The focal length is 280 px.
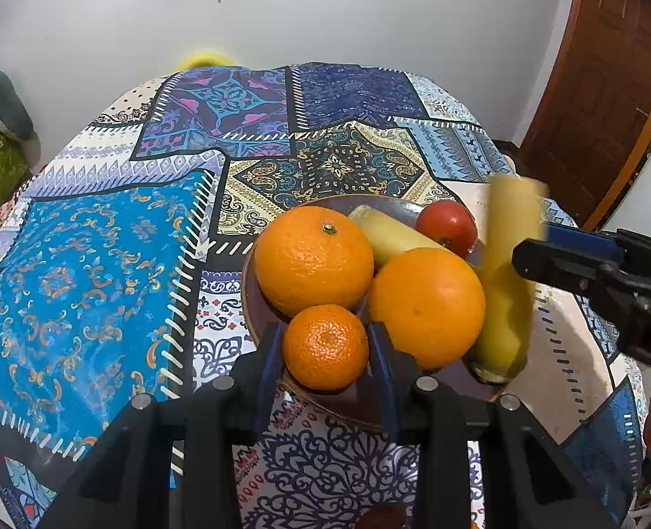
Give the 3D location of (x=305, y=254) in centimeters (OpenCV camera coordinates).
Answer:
(-1.0, -0.5, 13.6)

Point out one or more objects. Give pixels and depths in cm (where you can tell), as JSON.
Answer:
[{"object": "brown plate", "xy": [254, 311], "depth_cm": 15.0}, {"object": "red tomato", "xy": [449, 228], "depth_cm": 18.5}, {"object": "wooden door", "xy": [603, 91]}, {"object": "dark red fruit", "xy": [380, 522]}, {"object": "small mandarin", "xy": [325, 346], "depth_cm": 10.5}]

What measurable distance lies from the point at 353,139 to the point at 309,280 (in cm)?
23.8

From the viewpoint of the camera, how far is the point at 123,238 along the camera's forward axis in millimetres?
196

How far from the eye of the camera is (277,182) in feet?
0.891

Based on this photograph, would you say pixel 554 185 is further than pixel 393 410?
Yes

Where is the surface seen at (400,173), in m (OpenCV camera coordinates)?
(0.080, -0.097, 0.284)

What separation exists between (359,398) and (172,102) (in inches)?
15.54

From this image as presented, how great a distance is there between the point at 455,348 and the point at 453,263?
42mm

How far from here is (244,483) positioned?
0.353 ft

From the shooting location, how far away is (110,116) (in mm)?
260

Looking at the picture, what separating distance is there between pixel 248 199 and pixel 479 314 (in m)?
0.212

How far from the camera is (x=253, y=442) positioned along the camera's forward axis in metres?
0.066

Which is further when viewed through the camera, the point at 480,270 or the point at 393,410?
the point at 480,270

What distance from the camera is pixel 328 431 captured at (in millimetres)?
132

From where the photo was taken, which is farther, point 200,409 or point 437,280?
point 437,280

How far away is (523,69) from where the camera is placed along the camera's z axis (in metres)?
1.161

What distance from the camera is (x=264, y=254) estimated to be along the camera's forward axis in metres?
0.140
